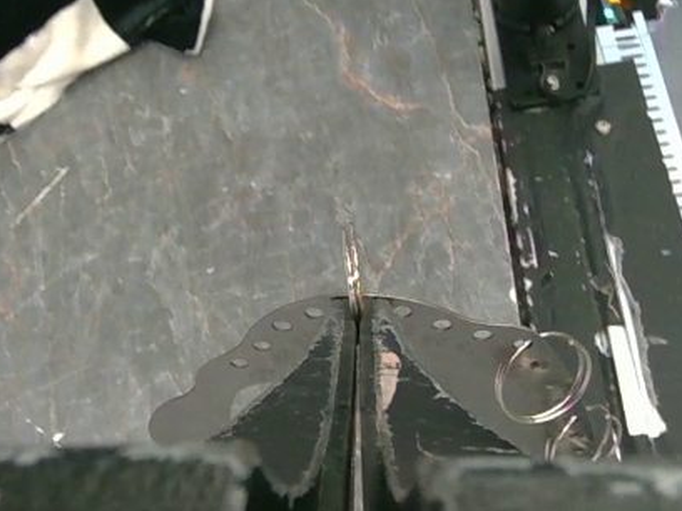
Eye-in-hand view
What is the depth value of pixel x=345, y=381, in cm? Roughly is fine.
10 centimetres
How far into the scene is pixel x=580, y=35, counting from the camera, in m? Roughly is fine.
0.56 metres
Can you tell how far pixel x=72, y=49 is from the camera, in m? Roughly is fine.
0.66 metres
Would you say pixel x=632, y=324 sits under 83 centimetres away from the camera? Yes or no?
Yes
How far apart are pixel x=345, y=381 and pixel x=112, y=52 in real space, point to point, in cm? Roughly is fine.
65 centimetres
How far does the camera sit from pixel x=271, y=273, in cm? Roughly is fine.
54 centimetres
